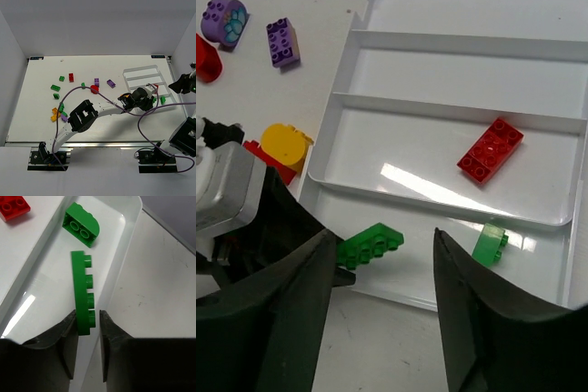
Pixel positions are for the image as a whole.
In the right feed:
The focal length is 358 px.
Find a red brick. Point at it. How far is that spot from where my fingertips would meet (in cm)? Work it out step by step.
Where the fingertips would meet: pixel (383, 238), depth ≈ 14.9 cm
Red brick: pixel (491, 151), depth ≈ 34.9 cm
Ahead = object depth − fingertip depth = 34.9 − 14.9 = 20.0 cm
Right of the fingertips ≈ 9.7 cm
Down from the fingertips ≈ -6.3 cm
Distance = √(ahead² + right² + down²) = √(20.0² + 9.7² + (-6.3)²) = 23.1 cm
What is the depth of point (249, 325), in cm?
6.4
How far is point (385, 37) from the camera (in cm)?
41.5
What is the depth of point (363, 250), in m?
0.290
